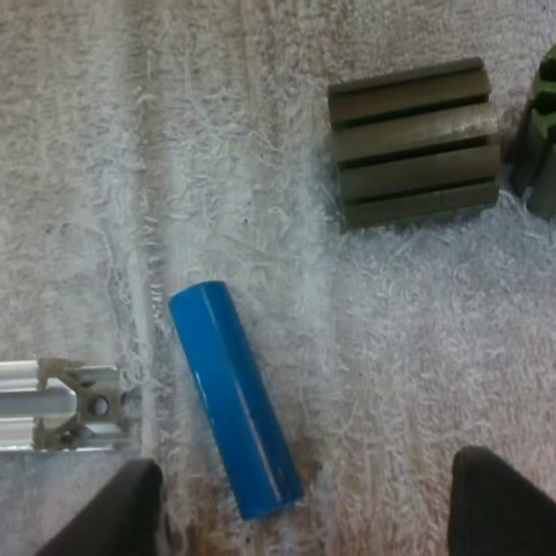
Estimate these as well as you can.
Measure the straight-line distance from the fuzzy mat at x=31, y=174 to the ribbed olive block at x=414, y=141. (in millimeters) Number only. 128
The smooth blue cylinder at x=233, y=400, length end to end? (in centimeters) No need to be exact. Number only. 7
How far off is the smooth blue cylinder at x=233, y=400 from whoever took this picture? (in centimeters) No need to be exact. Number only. 19
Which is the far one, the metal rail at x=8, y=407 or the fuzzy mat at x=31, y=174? fuzzy mat
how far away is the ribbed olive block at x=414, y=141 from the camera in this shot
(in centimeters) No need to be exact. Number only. 18
